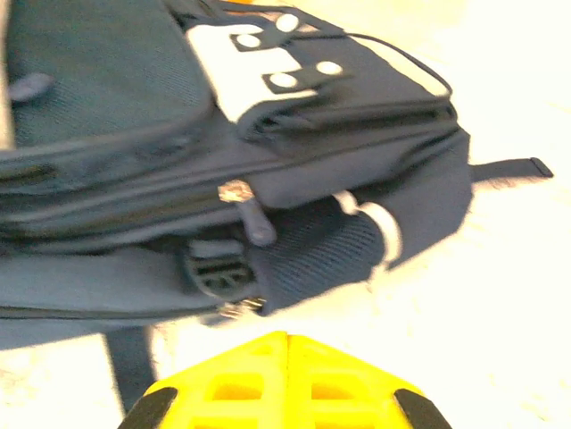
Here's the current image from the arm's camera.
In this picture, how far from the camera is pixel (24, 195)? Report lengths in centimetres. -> 16.5 cm
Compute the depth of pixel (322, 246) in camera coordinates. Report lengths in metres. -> 0.205 m
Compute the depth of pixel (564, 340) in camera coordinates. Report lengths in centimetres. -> 24.3 cm
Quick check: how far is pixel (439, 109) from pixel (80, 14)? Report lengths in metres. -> 0.259 m
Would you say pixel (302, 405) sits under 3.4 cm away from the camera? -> nope
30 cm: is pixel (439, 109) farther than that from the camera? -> nope
